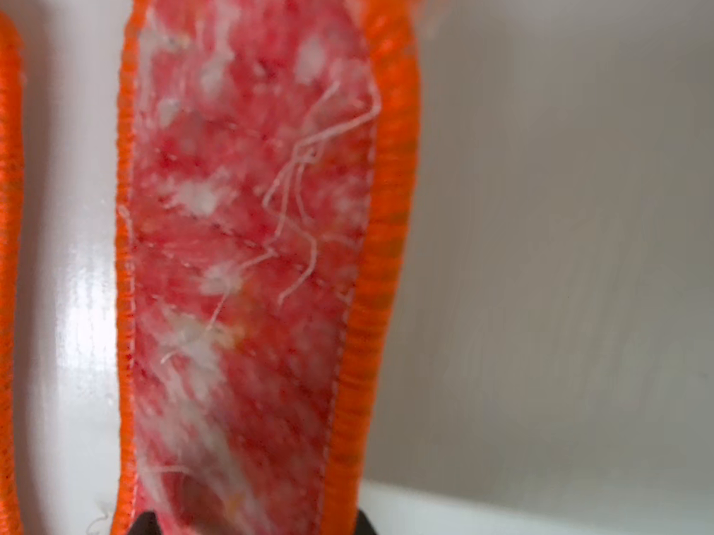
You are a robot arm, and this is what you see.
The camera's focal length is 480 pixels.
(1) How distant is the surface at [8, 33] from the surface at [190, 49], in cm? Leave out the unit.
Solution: 3.5
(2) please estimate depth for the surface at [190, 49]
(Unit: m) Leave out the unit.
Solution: 0.076
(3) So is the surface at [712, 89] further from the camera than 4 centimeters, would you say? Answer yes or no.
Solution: Yes
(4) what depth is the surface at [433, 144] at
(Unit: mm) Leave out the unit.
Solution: 94
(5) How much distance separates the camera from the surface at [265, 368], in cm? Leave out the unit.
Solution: 8.8
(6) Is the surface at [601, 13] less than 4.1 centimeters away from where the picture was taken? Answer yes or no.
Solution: No
